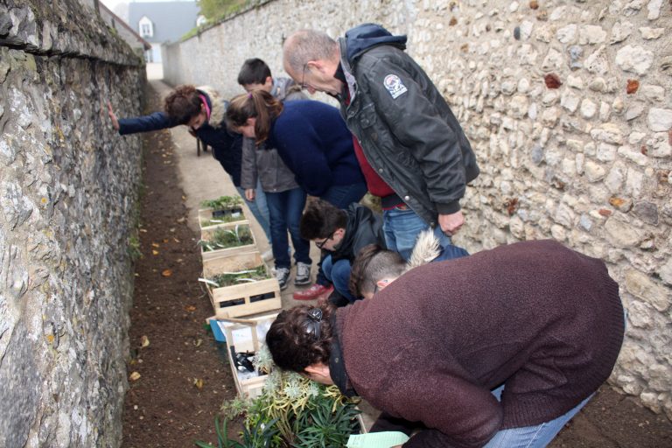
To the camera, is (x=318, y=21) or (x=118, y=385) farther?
(x=318, y=21)

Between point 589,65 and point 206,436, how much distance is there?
291cm

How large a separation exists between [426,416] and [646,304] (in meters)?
1.76

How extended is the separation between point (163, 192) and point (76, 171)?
175 inches

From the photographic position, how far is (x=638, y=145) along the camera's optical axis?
2.58 meters

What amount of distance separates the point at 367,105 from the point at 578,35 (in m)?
1.33

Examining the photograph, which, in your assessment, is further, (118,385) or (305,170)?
(305,170)

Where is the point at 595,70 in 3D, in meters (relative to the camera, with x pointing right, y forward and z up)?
(1.39, 2.79, 0.82)

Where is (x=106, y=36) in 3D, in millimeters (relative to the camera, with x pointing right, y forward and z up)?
(-2341, 5312, 1913)

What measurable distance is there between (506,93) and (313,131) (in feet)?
4.49

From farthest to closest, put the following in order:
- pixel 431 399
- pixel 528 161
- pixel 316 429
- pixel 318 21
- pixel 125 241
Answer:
pixel 318 21, pixel 125 241, pixel 528 161, pixel 316 429, pixel 431 399

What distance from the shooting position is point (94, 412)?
2.42 m

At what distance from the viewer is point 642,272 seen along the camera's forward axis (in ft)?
8.73

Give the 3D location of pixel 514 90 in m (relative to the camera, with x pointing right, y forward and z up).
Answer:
(1.21, 3.53, 0.90)

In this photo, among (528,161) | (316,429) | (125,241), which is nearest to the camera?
(316,429)

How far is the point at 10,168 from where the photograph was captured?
75.1 inches

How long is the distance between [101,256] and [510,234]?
285cm

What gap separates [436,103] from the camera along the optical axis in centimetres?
267

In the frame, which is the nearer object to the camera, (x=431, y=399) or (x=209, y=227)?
(x=431, y=399)

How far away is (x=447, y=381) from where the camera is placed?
4.84ft

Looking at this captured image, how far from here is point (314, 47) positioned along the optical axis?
259cm

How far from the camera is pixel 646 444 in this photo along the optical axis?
2654 millimetres

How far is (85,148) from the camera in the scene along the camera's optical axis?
345cm
